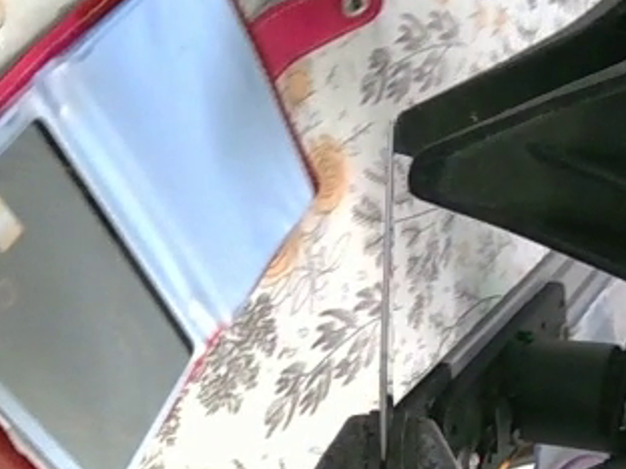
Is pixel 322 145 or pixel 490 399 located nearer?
pixel 322 145

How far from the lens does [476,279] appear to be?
0.470 meters

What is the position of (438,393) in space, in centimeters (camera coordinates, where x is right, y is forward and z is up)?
(6.4, 42.6, -8.0)

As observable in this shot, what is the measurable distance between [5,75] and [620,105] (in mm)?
154

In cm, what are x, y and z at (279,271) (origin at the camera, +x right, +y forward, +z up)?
(-1.1, 31.6, -1.4)

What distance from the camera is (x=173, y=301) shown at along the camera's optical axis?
25.7cm

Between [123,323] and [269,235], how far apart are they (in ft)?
0.234

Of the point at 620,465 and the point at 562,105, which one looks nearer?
the point at 562,105

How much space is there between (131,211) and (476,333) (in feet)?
0.891

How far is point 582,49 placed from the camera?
0.896 feet

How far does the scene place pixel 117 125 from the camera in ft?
0.781

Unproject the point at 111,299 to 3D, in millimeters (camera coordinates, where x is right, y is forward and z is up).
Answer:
(-53, 235, -18)

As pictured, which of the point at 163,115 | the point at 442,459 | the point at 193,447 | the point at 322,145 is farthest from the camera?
the point at 322,145

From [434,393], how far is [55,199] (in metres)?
0.253

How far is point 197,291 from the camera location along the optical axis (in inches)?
10.41

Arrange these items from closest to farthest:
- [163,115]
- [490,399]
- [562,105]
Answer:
[562,105], [163,115], [490,399]

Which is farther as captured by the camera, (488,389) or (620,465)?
(488,389)

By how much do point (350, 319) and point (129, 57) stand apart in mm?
156

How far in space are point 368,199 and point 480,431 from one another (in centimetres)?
16.0

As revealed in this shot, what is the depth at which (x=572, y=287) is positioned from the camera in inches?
23.44

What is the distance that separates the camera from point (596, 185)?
232 mm

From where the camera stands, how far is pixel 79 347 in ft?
0.740

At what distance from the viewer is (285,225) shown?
0.302 meters
